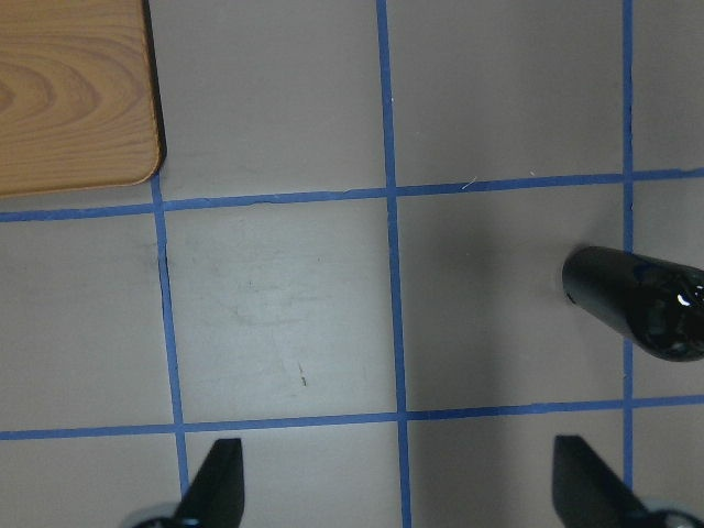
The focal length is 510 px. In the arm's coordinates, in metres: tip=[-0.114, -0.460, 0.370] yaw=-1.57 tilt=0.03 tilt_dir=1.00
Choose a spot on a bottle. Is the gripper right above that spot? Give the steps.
Bottle: pixel (646, 297)
Going straight down, the gripper lands at: (375, 288)
Gap right in the picture ≈ 0.197 m
Gap up in the picture ≈ 0.013 m
Picture right, in the arm's axes = (cos(yaw), sin(yaw)) = (cos(-1.57), sin(-1.57)) = (0.001, -1.000)
Picture up, in the arm's axes = (-sin(yaw), cos(yaw)) = (1.000, 0.001)
Move = gap right × picture right + gap up × picture up = 0.197 × (0.001, -1.000) + 0.013 × (1.000, 0.001) = (0.013, -0.197) m
Target = tip + move = (-0.114, -0.460) + (0.013, -0.197) = (-0.101, -0.657) m
Distance to move = √(0.013² + (-0.197)²) = 0.197 m
Lined up (within 0.02 m)? 0.197 ≥ 0.02, so no
